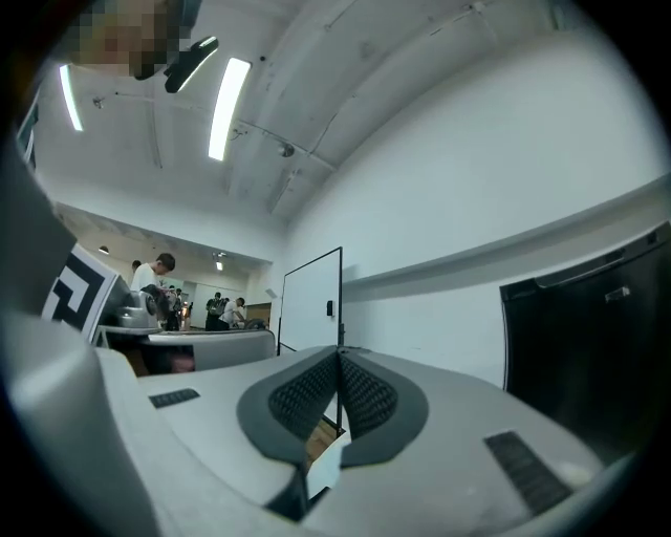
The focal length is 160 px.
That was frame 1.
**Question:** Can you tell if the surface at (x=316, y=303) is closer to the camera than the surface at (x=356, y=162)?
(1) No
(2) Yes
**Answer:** 2

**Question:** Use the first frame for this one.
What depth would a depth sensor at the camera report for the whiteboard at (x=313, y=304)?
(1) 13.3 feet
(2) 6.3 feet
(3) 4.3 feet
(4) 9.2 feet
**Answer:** 3

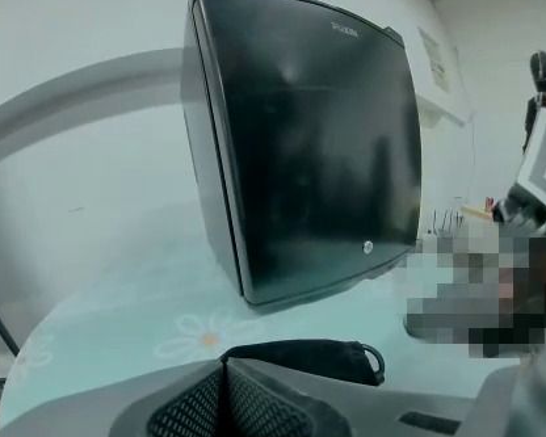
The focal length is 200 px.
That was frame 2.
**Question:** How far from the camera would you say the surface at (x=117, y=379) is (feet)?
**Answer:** 0.5 feet

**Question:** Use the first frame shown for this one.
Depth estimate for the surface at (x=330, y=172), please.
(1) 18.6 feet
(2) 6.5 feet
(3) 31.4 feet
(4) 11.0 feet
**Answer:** 2

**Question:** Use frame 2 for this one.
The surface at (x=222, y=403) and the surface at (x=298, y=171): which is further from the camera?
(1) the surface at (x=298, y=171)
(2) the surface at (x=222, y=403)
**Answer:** 1

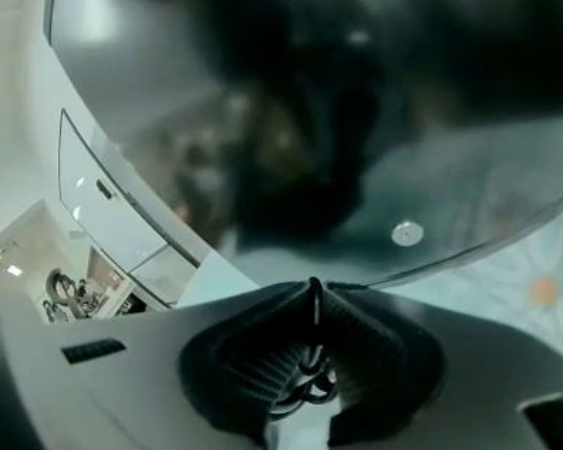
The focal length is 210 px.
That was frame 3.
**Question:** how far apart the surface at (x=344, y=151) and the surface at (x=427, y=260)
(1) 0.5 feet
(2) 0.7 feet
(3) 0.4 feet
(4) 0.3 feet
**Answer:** 3

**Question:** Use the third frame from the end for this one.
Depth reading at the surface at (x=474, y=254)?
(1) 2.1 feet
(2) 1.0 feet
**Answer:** 1

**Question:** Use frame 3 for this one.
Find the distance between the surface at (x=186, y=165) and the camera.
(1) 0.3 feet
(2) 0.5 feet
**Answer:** 2

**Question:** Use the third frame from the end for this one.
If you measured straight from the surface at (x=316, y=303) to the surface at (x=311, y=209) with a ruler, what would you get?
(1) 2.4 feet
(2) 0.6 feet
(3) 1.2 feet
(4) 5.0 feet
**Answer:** 4

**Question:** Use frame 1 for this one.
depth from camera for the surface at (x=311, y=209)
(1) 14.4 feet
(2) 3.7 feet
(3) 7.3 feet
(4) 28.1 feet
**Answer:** 3

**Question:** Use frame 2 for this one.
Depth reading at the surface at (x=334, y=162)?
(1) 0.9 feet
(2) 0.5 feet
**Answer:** 1

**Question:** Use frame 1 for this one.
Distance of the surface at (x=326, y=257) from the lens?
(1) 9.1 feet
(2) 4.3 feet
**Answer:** 2

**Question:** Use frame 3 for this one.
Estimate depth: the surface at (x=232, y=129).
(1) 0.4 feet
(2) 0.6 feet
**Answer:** 1

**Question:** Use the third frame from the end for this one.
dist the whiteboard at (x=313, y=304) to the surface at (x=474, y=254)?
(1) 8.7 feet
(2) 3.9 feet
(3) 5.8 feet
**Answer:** 2

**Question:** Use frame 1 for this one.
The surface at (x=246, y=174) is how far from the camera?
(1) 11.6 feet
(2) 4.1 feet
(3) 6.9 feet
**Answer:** 3

